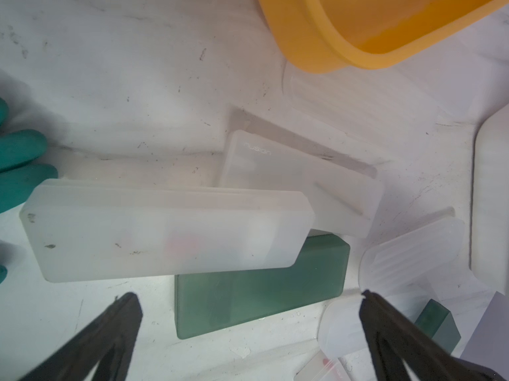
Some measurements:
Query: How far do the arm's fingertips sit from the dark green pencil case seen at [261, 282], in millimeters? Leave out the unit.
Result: 143
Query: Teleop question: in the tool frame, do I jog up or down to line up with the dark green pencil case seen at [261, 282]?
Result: down
